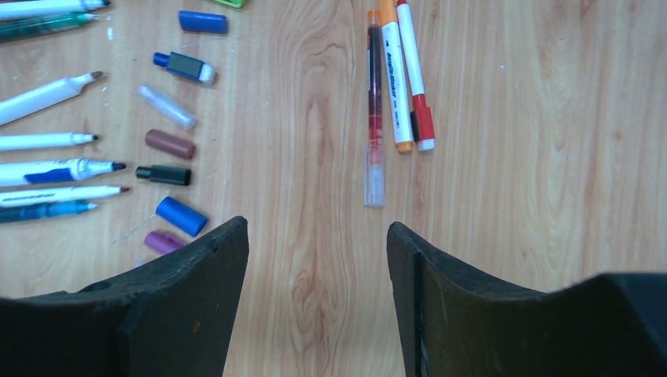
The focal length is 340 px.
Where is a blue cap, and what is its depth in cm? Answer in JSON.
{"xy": [186, 219], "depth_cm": 22.7}
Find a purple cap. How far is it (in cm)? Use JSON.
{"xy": [165, 243], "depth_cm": 23.0}
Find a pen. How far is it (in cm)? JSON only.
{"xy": [77, 169], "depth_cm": 21.8}
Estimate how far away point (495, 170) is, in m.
0.26
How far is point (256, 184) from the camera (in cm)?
24.4
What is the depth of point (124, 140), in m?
0.23
